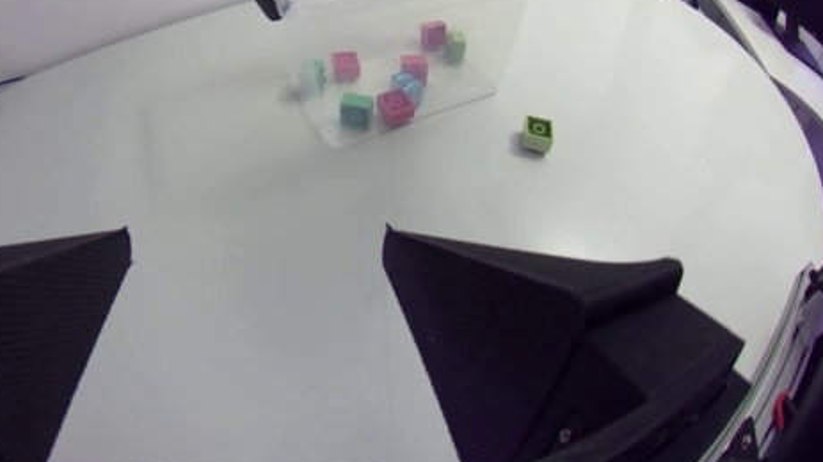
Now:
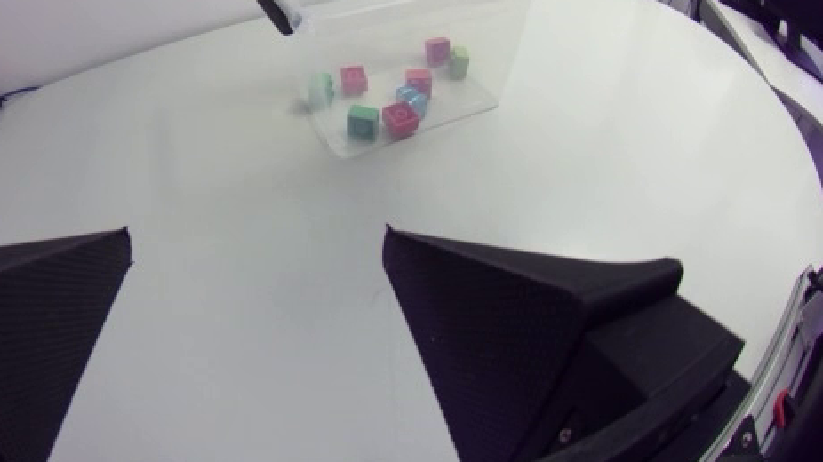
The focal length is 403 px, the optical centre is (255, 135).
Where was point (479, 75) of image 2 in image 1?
[476, 60]
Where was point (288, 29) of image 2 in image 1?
[277, 14]
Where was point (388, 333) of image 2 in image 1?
[384, 332]
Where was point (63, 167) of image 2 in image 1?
[48, 161]
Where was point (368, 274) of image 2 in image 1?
[365, 271]
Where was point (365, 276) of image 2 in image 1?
[361, 273]
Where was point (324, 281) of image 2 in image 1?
[317, 278]
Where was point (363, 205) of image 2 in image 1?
[358, 198]
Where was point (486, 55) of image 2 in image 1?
[483, 41]
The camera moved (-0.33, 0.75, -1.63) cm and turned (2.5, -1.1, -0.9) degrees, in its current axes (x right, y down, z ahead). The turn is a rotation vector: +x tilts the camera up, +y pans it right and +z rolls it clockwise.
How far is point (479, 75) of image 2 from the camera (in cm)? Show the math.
Match in image 1: (476, 60)
Lens distortion: too large to triangulate
Depth by eye ≈ 38.8 cm
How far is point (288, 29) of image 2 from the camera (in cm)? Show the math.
Match in image 1: (277, 14)
Lens distortion: small
With the camera's turn undone = (277, 14) rotated by (-2.5, 1.1, 0.9) degrees = (286, 33)
Parallax in y = 33 - 29 = 4 px, too small to triangulate
Depth by eye ≈ 32.9 cm
